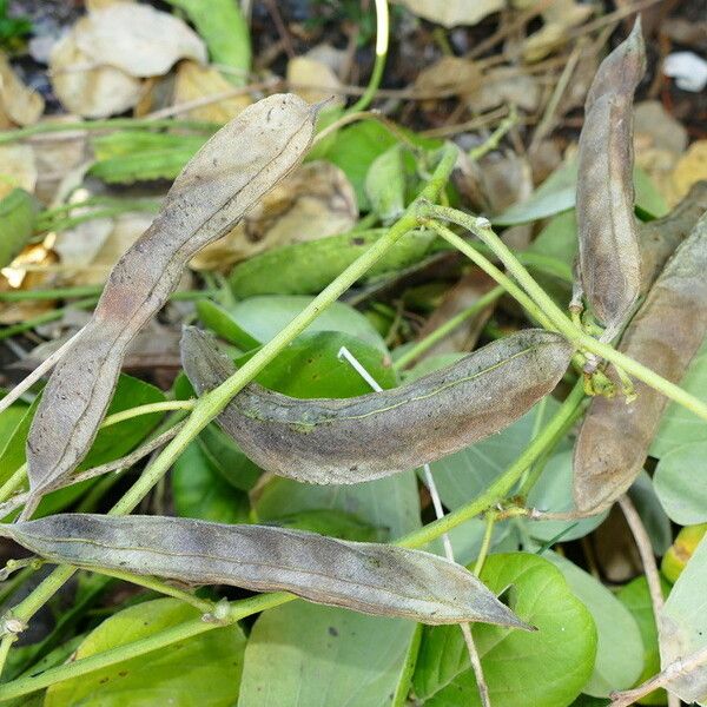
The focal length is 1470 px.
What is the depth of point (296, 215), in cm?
40.3
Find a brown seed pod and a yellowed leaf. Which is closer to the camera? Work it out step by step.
Brown seed pod: pixel (162, 271), depth ≈ 28.4 cm
Yellowed leaf: pixel (288, 216), depth ≈ 40.4 cm
Comparison: 28.4 < 40.4
Closer to the camera: brown seed pod
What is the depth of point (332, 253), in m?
0.37
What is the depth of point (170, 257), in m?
0.28
